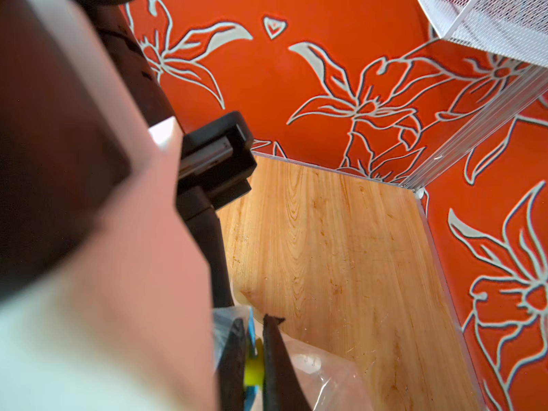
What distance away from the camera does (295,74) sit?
0.49 m

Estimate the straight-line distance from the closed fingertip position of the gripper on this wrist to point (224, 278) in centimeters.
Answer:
2.2

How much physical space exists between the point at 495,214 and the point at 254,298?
50.5 cm

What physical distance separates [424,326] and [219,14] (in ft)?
2.22

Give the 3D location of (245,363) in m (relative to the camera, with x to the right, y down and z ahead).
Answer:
(-0.010, 0.050, 0.079)

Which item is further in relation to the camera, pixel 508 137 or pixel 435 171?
pixel 435 171

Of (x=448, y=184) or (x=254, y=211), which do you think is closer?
(x=254, y=211)

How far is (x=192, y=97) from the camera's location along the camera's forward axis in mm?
539

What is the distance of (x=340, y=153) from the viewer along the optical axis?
654 millimetres

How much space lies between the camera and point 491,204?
0.51 m

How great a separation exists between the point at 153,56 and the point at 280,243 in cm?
46.6

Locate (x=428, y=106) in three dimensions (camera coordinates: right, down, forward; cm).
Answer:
(33.5, -20.4, 53.3)

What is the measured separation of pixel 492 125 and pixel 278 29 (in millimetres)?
489

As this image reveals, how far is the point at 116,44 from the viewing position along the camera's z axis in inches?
3.83

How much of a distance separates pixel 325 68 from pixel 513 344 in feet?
1.88

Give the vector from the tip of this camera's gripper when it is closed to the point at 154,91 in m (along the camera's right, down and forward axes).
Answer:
(-0.048, -0.099, 0.010)

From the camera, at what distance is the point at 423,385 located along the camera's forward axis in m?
0.43

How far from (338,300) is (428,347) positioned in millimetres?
180

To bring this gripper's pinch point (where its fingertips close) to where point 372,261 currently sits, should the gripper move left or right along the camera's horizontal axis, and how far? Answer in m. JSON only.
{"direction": "right", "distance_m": 0.220}

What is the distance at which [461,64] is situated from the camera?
1.518 feet

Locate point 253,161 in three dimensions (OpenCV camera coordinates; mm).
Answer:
(-11, -21, 113)

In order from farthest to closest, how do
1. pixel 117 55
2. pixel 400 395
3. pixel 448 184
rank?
pixel 448 184
pixel 400 395
pixel 117 55

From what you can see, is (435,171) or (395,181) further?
(395,181)

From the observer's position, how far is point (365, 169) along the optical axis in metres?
0.70

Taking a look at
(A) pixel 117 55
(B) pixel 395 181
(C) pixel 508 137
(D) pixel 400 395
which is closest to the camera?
(A) pixel 117 55

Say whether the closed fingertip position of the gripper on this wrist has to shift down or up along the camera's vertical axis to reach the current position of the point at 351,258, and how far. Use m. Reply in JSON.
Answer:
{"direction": "down", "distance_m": 0.059}

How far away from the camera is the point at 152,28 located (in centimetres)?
42.6
